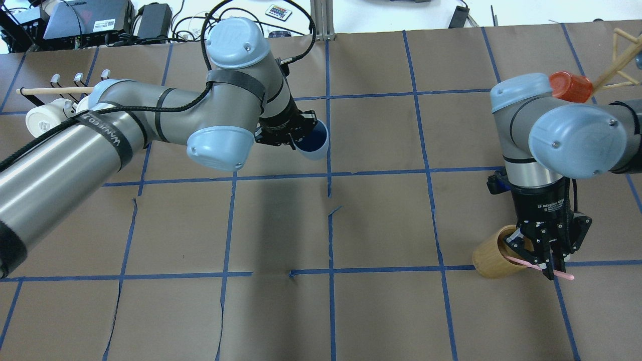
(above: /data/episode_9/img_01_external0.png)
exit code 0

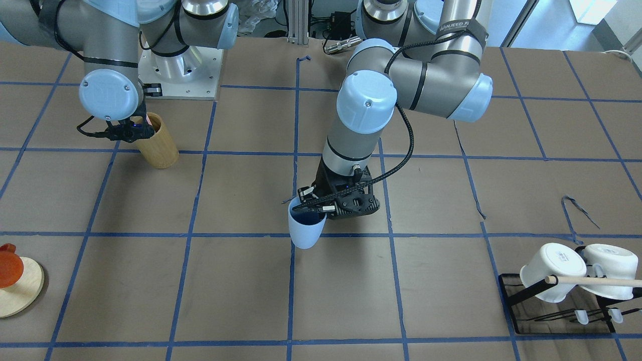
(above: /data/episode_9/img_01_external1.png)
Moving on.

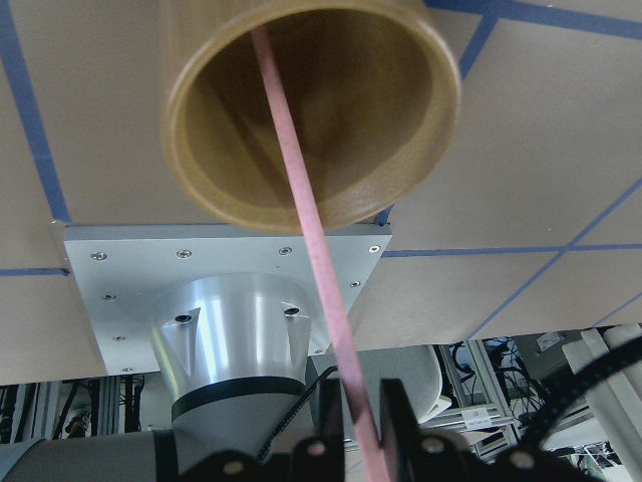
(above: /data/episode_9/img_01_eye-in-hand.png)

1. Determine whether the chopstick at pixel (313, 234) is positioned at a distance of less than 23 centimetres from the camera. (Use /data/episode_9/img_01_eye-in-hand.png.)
Yep
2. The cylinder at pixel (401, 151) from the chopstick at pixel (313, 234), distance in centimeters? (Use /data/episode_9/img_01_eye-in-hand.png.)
3.9 centimetres
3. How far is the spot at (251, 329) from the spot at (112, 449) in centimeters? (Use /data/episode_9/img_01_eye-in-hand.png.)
12.8 centimetres
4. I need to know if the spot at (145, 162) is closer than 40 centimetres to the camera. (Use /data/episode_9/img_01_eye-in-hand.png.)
Yep
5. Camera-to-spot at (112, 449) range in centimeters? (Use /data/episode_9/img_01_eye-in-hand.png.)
32.9 centimetres
